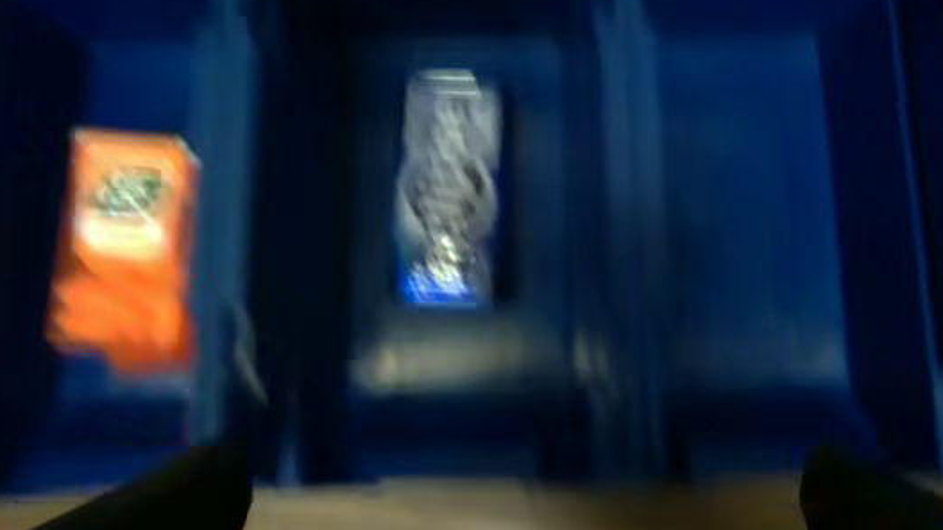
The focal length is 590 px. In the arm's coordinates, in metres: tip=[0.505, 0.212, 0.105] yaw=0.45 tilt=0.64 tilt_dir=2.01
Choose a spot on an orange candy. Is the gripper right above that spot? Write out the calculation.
Orange candy: pixel (117, 316)
Going straight down, the gripper lands at: (528, 389)
Error right in the image ≈ -0.120 m
Error up in the image ≈ 0.020 m
Image right, in the arm's axes = (cos(yaw), sin(yaw)) = (cos(0.45), sin(0.45)) = (0.900, 0.435)
Image up, in the arm's axes = (-sin(yaw), cos(yaw)) = (-0.435, 0.900)
Move = error right × image right + error up × image up = -0.120 × (0.900, 0.435) + 0.020 × (-0.435, 0.900) = (-0.117, -0.034) m
Target = tip + move = (0.505, 0.212) + (-0.117, -0.034) = (0.388, 0.178) m
Distance to move = √((-0.117)² + (-0.034)²) = 0.122 m
Lined up (within 0.02 m)? 0.122 ≥ 0.02, so no
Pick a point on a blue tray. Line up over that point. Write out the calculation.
Blue tray: pixel (781, 249)
Going straight down, the gripper lands at: (528, 389)
Error right in the image ≈ 0.093 m
Error up in the image ≈ 0.053 m
Image right, in the arm's axes = (cos(yaw), sin(yaw)) = (cos(0.45), sin(0.45)) = (0.900, 0.435)
Image up, in the arm's axes = (-sin(yaw), cos(yaw)) = (-0.435, 0.900)
Move = error right × image right + error up × image up = 0.093 × (0.900, 0.435) + 0.053 × (-0.435, 0.900) = (0.061, 0.088) m
Target = tip + move = (0.505, 0.212) + (0.061, 0.088) = (0.566, 0.300) m
Distance to move = √(0.061² + 0.088²) = 0.107 m
Lined up before the move (within 0.02 m)? 0.107 ≥ 0.02, so no
